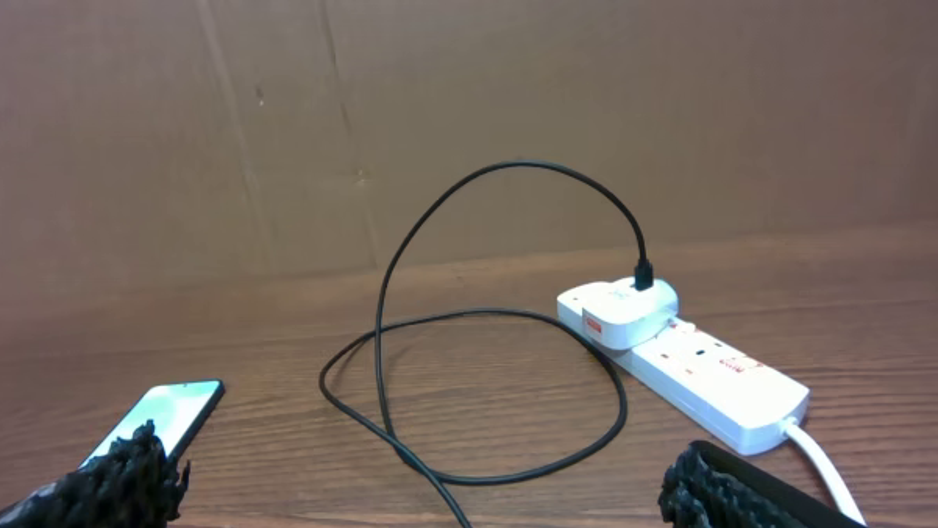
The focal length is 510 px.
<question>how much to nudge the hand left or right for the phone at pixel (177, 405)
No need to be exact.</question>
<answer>0.22 meters to the left.</answer>
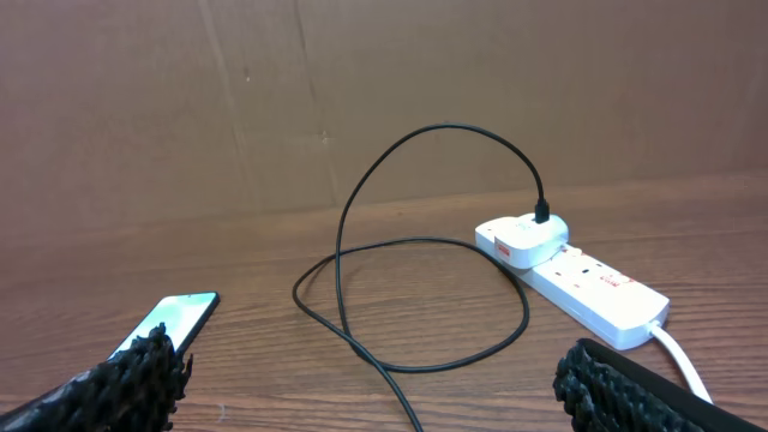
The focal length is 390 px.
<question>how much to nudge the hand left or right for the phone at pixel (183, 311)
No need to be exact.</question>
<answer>0.22 meters to the left.</answer>
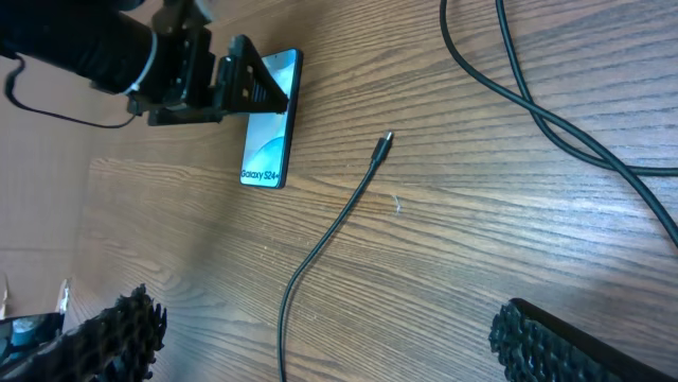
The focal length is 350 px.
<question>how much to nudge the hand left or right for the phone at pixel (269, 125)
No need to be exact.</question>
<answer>0.08 meters to the left.</answer>
